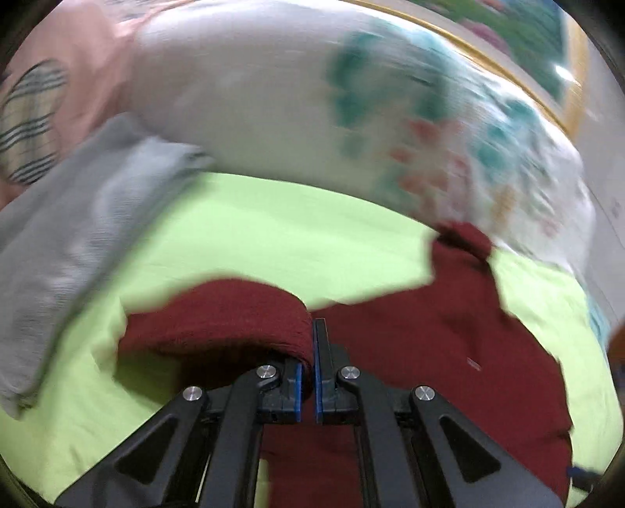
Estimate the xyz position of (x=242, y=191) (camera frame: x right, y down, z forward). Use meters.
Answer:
(-0.109, -0.119, 0.381)

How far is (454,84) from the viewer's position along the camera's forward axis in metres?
0.250

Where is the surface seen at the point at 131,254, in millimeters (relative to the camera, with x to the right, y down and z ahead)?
(-230, -12, 254)

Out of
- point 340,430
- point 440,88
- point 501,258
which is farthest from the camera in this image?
point 501,258

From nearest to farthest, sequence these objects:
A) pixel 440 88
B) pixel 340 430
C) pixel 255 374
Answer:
pixel 255 374, pixel 340 430, pixel 440 88

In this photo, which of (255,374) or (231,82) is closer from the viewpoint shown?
(255,374)

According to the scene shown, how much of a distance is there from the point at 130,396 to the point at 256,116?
409 mm

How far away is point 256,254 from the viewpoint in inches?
12.15

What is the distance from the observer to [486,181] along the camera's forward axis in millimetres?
352

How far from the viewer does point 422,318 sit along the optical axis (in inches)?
11.03

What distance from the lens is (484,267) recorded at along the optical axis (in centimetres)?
36.4

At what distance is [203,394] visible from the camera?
6.3cm

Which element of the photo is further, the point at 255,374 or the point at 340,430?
the point at 340,430

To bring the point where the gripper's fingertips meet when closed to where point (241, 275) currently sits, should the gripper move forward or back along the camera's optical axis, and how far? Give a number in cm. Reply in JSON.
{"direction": "forward", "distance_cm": 15.4}

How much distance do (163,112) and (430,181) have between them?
0.499m

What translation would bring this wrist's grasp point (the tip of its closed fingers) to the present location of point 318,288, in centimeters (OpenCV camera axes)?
(1.2, -0.4, 16.5)

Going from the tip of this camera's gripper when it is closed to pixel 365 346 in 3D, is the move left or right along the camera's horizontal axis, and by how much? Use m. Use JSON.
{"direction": "right", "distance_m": 0.062}

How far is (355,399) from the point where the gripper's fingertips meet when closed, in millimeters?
65

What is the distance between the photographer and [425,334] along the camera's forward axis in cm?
26.4

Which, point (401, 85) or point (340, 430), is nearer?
point (340, 430)

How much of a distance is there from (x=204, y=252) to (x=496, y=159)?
1.737ft

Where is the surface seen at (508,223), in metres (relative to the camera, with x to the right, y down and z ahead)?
(0.446, -0.088, 0.396)

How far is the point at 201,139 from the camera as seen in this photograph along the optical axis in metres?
0.354

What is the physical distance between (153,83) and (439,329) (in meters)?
0.619

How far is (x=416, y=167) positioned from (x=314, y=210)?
188mm

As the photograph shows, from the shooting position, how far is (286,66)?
271mm

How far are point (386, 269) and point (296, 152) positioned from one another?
9.07 inches
